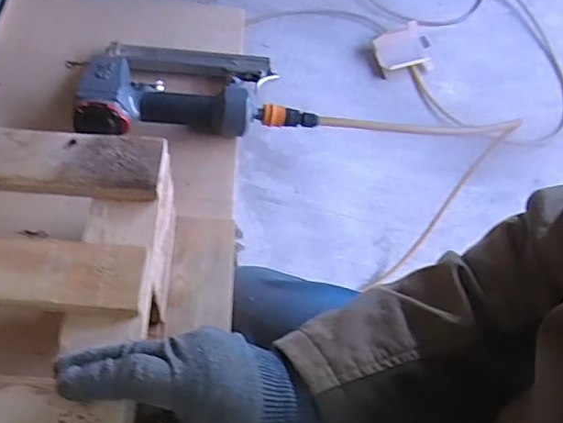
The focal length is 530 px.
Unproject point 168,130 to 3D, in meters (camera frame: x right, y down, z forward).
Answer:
(-0.131, -0.092, 0.596)

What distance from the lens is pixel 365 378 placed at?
0.340 meters

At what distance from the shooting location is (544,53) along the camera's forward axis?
5.371 feet

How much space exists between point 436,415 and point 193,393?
0.154m

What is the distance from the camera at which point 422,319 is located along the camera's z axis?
0.367m

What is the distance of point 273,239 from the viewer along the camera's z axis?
4.036 feet

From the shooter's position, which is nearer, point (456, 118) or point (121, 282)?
point (121, 282)

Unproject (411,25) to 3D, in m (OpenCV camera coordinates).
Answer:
(0.374, -0.546, 1.601)

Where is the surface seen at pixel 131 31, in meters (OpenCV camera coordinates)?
(-0.202, -0.240, 0.693)

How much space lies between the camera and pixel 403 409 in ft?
1.125

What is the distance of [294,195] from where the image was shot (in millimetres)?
1302

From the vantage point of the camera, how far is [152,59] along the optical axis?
643mm

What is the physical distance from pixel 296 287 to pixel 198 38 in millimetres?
372

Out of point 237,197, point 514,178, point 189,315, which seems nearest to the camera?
point 189,315

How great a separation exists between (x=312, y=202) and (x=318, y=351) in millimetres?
957

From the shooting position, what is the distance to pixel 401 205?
1.325 meters

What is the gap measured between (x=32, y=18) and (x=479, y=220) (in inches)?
41.87

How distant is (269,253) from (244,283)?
1.940ft

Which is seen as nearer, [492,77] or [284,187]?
[284,187]

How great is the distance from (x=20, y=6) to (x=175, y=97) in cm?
26.8

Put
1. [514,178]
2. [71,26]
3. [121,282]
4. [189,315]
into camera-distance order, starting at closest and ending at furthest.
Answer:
[121,282]
[189,315]
[71,26]
[514,178]

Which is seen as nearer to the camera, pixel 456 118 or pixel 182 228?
pixel 182 228

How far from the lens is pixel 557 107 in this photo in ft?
5.063
